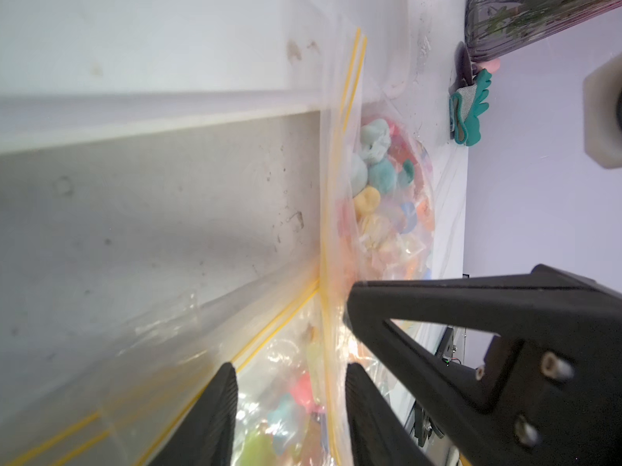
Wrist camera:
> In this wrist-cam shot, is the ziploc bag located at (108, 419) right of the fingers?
No
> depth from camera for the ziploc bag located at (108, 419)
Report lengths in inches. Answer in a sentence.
That's 2.8 inches.
